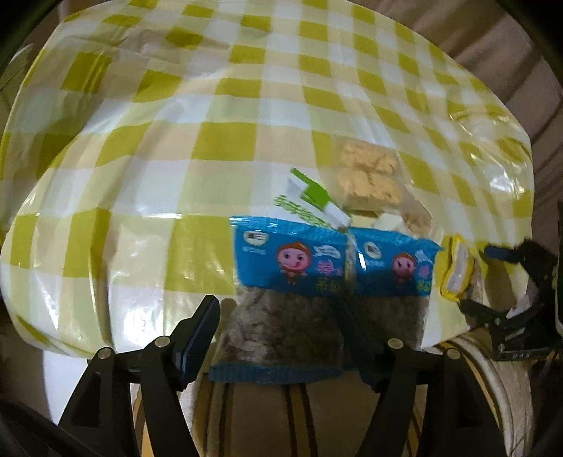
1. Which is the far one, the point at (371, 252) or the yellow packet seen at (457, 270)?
yellow packet seen at (457, 270)
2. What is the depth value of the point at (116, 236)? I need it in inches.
5.1
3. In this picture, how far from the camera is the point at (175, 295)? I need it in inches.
4.9
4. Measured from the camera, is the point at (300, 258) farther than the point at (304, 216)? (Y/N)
N.
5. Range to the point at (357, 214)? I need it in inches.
6.4
